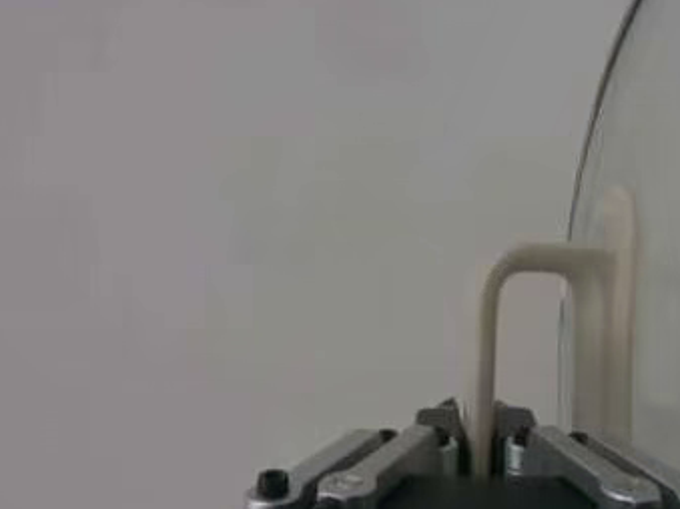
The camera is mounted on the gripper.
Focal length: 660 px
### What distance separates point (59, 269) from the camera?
0.608 m

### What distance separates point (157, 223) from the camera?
0.589 m

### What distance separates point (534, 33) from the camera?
0.516 m

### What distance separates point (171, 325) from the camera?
0.594 m

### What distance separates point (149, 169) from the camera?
0.586 m

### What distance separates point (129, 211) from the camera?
0.592 m

